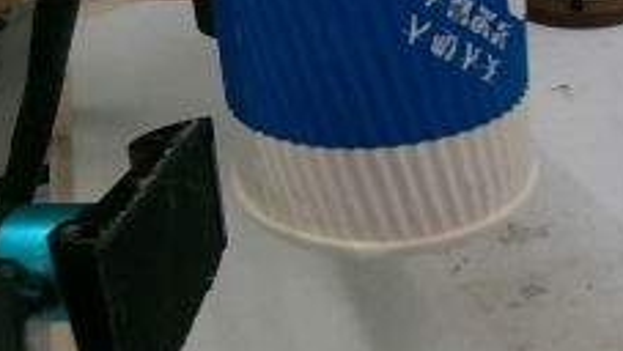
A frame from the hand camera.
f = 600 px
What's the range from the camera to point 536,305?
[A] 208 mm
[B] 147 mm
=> A
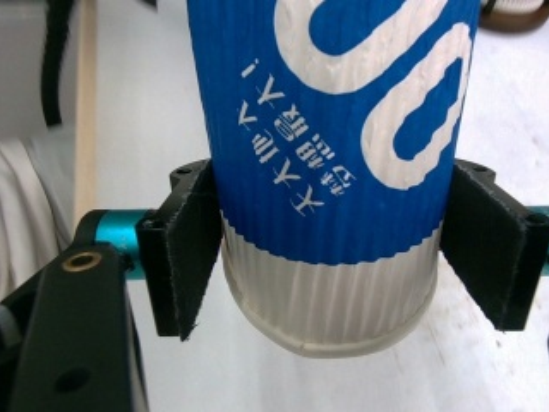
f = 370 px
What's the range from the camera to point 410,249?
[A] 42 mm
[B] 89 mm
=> B
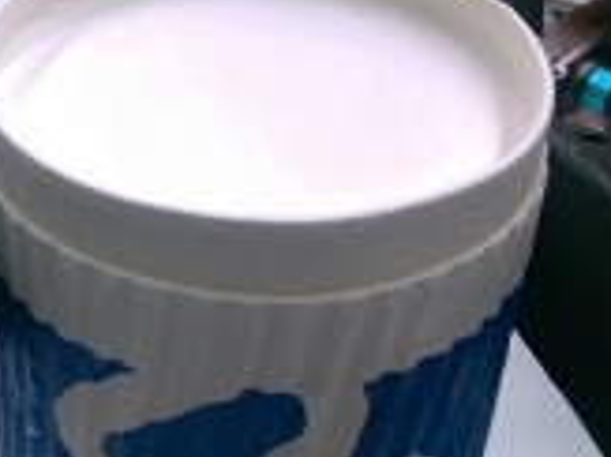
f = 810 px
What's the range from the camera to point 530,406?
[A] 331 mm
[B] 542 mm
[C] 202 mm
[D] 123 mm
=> A
